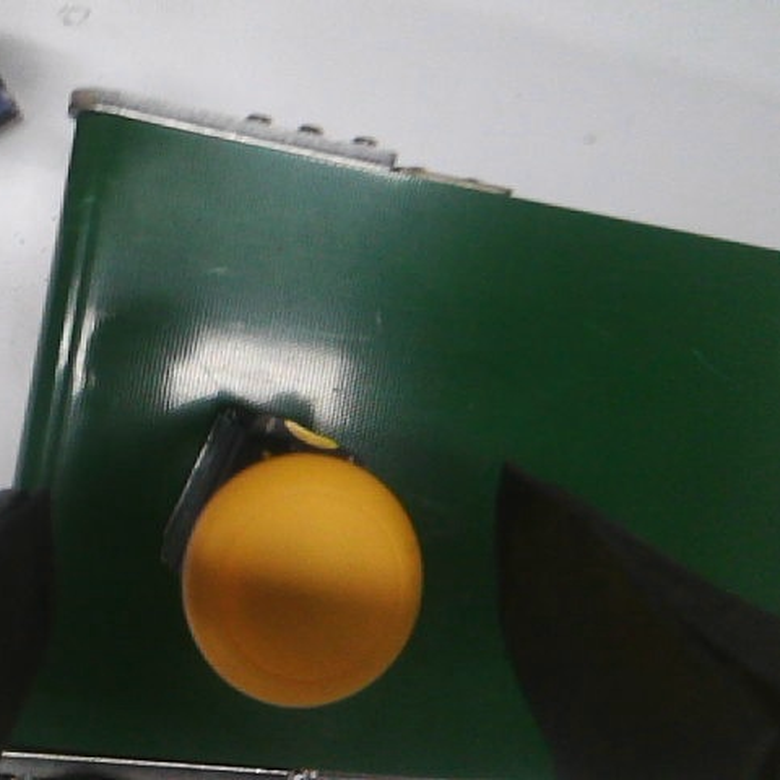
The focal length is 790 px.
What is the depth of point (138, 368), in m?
0.192
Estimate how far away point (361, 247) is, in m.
0.200
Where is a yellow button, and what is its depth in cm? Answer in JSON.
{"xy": [301, 576], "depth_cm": 13.5}
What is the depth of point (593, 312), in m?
0.210
